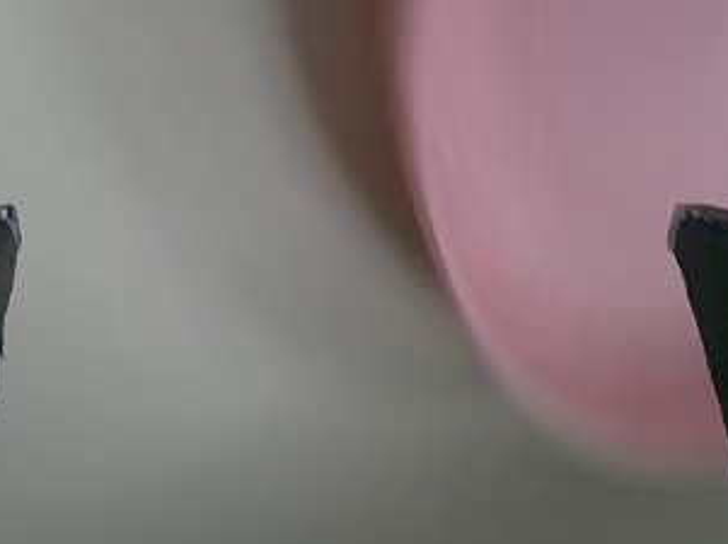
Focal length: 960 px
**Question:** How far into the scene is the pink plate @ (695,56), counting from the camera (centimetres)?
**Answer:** 17

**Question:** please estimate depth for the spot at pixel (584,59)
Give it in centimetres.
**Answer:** 15

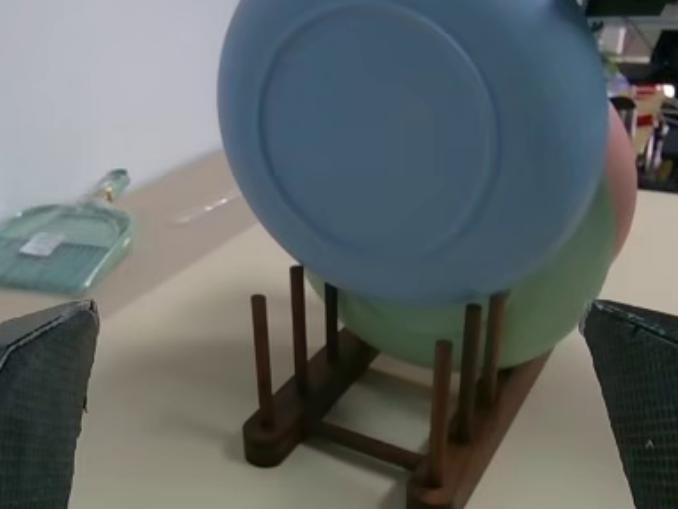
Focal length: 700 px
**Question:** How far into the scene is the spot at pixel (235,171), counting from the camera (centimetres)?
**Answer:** 34

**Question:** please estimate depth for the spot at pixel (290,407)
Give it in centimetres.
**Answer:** 38

